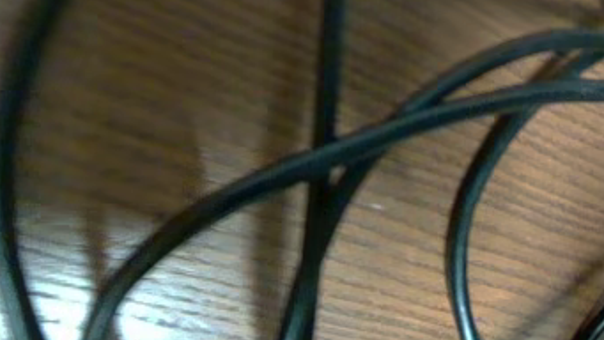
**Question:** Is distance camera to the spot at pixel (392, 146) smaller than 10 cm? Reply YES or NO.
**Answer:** NO

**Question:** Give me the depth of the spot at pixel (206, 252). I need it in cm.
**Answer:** 12.2 cm.

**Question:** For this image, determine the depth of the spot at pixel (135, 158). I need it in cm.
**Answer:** Depth: 11.3 cm.

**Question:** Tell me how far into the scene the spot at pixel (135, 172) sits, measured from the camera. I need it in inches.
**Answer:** Estimated at 4.5 in.

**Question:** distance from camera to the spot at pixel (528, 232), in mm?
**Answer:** Roughly 149 mm.

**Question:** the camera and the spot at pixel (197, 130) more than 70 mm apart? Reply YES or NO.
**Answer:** YES

